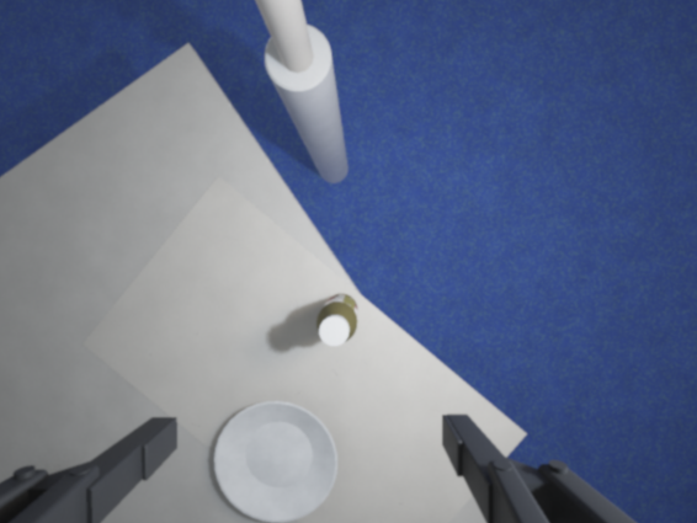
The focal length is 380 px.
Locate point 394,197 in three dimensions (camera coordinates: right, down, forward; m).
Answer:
(0.145, -0.198, 1.182)

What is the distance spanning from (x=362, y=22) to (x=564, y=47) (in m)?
0.619

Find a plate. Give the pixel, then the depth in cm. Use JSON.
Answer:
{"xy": [276, 462], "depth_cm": 54.2}

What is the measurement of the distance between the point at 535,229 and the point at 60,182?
116.5 cm

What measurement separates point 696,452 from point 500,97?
1.267 meters

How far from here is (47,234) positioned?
55.1 centimetres

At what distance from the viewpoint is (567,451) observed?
1181 mm

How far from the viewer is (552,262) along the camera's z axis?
3.841ft

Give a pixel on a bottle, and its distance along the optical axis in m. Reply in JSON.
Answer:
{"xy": [335, 323], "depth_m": 0.389}

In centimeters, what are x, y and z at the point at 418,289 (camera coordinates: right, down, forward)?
(21.9, 8.9, 118.6)

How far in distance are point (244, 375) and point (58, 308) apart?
0.284 m

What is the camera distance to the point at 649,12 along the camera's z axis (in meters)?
1.145

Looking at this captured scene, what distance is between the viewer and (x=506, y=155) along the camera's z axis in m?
1.168

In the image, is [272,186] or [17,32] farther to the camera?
[17,32]

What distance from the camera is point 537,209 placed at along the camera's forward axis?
1.169 metres

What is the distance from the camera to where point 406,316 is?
118.9cm

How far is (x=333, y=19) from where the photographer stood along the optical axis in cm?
117.7
